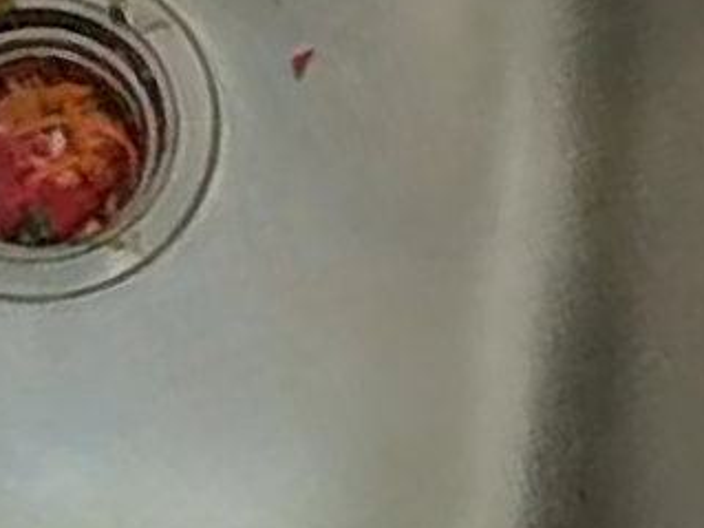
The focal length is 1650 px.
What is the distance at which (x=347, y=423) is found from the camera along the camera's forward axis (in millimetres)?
489

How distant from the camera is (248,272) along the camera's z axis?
19.76 inches

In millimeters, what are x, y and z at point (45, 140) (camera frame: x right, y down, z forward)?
(-104, -42, 553)

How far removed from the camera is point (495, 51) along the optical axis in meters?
0.527

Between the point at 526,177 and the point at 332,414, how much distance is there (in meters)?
0.096

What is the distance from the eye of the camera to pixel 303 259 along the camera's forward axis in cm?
50.4

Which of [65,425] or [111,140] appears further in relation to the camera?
[111,140]

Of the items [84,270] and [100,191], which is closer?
[84,270]

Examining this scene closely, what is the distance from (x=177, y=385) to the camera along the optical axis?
49.0cm

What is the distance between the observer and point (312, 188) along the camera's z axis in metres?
0.510

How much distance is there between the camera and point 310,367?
49.5cm

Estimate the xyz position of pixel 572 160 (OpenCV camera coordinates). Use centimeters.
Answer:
(6.8, -3.2, 51.6)

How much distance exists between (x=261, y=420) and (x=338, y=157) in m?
0.086

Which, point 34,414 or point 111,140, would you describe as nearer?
point 34,414

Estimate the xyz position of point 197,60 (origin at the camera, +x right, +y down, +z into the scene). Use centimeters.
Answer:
(-4.9, -6.4, 51.8)

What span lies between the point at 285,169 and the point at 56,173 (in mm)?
88

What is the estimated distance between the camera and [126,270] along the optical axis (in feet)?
1.630

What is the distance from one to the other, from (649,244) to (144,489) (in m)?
0.165

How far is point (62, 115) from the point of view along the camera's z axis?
0.558 meters

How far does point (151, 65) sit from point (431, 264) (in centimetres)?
10.9

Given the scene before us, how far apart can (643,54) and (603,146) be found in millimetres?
35
